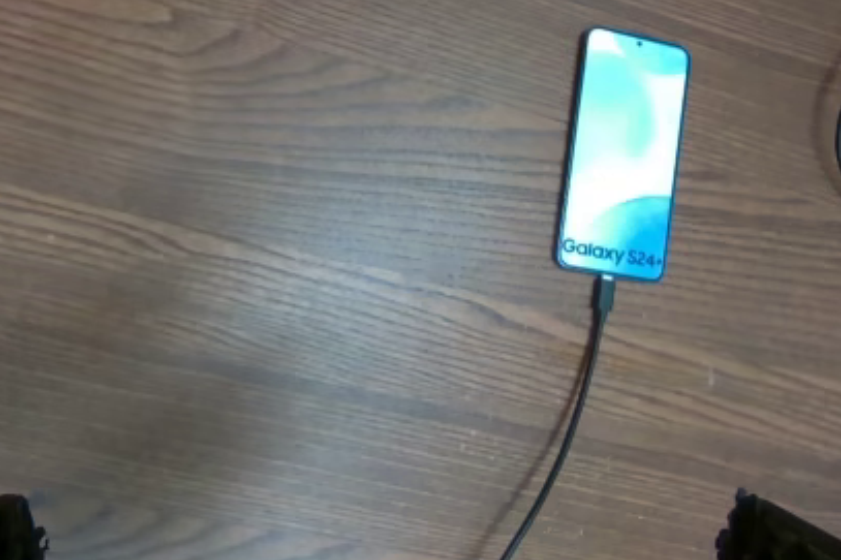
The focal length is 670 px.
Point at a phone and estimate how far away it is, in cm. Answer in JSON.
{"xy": [616, 213], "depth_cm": 42.8}
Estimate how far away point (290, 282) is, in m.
0.397
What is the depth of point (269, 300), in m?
0.395
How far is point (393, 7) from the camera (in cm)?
41.2
